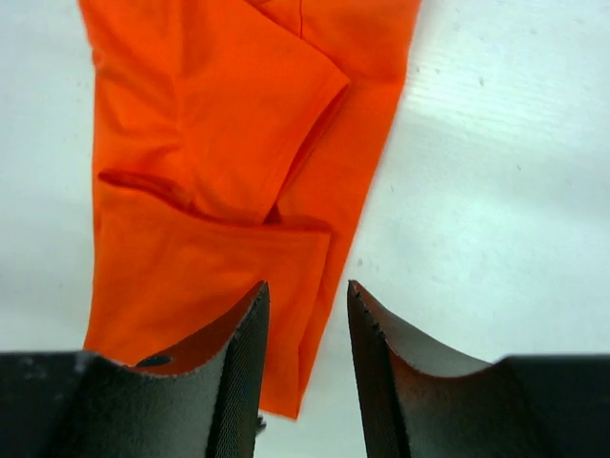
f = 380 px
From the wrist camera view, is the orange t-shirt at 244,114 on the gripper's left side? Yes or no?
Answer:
yes
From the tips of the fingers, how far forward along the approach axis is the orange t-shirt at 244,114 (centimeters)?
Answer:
16
